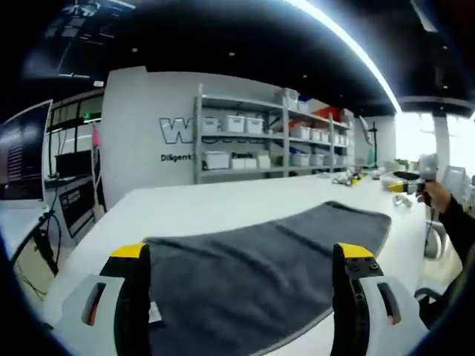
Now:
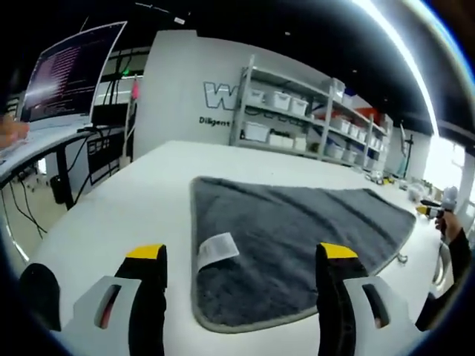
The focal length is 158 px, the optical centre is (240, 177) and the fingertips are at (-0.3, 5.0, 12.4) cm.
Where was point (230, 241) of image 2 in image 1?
[154, 309]
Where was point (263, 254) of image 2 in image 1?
[191, 316]
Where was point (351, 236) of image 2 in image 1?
[295, 280]
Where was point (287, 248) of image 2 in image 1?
[215, 308]
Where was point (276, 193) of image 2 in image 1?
[217, 243]
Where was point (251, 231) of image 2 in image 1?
[184, 294]
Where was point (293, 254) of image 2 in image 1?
[220, 313]
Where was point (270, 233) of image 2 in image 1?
[203, 295]
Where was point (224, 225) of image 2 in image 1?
[161, 291]
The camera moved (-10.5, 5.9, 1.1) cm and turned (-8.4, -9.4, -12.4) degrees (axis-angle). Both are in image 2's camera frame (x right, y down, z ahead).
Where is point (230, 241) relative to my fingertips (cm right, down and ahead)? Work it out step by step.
Same point in image 1: (154, 309)
Lens distortion: too large to triangulate
Depth by eye ≈ 14.9 cm
Right of the camera ≈ -1.0 cm
Down from the camera ≈ 6.4 cm
From the fingertips = (right, down, depth) - fingertips = (-1.0, 6.4, 14.9) - (-0.3, 5.0, 12.4) = (-0.7, 1.4, 2.5) cm
Would the fingertips close on that exact spot? no
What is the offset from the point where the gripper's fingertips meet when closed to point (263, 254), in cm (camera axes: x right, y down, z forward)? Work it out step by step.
Same point in image 1: (191, 316)
Lens distortion: too large to triangulate
Depth by eye ≈ 17.3 cm
Right of the camera ≈ 2.8 cm
Down from the camera ≈ 9.3 cm
From the fingertips = (right, down, depth) - fingertips = (2.8, 9.3, 17.3) - (-0.3, 5.0, 12.4) = (3.1, 4.3, 4.9) cm
Would the fingertips close on that exact spot? no
